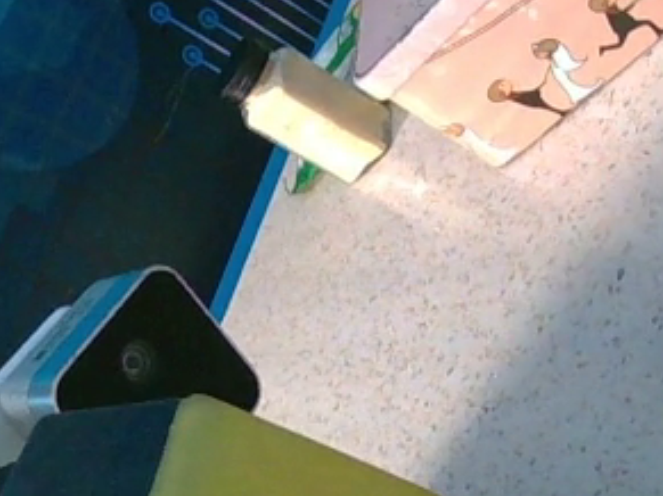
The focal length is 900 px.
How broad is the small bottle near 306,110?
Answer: I'd put it at 2.0 in.
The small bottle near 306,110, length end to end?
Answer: About 4.2 in.
